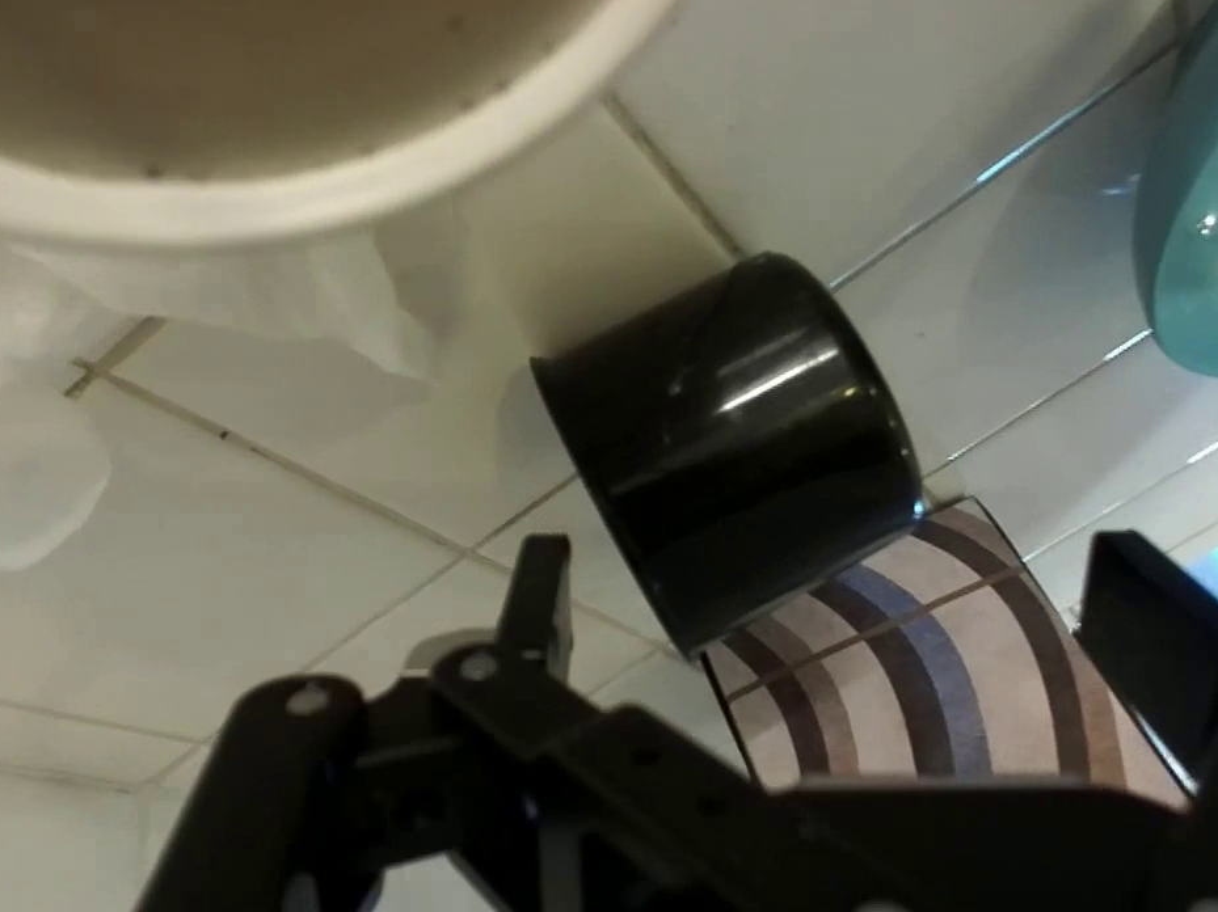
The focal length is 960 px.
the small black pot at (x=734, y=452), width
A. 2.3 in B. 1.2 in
A
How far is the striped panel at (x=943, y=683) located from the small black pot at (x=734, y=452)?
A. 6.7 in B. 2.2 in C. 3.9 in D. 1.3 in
A
